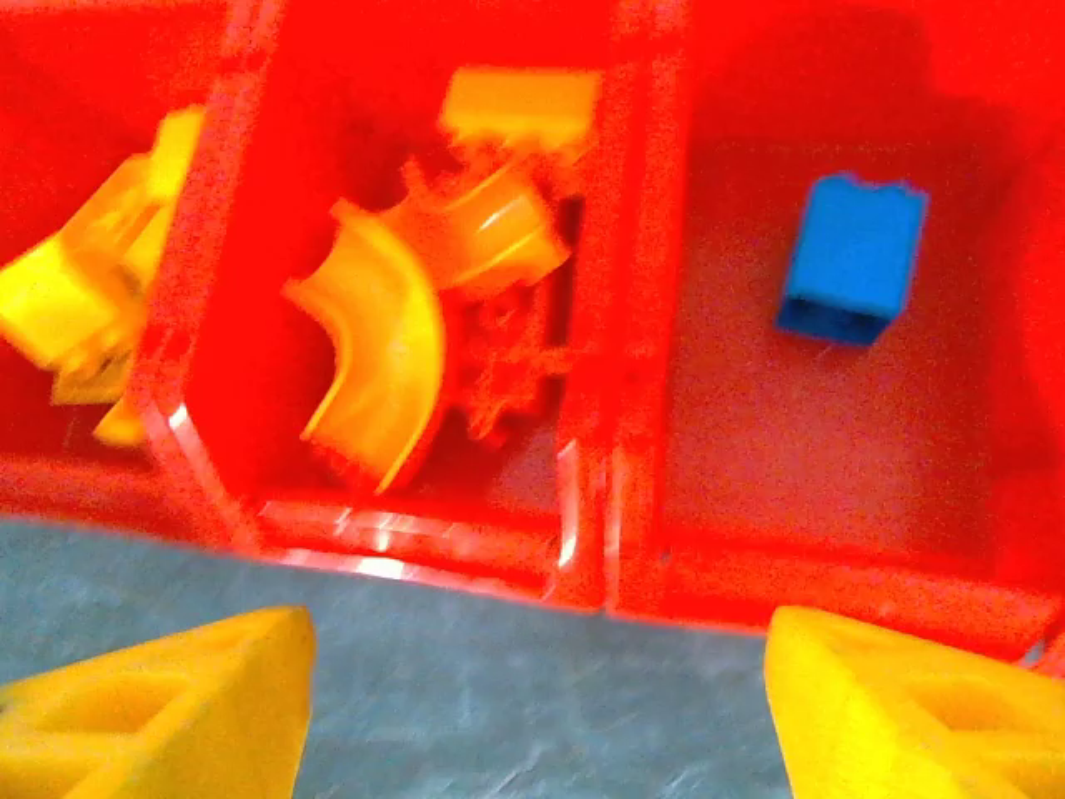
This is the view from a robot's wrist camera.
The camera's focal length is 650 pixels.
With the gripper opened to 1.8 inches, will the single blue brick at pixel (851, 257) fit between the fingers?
Yes.
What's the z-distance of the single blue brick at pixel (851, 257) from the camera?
7.5 inches.
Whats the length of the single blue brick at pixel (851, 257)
2.0 inches.
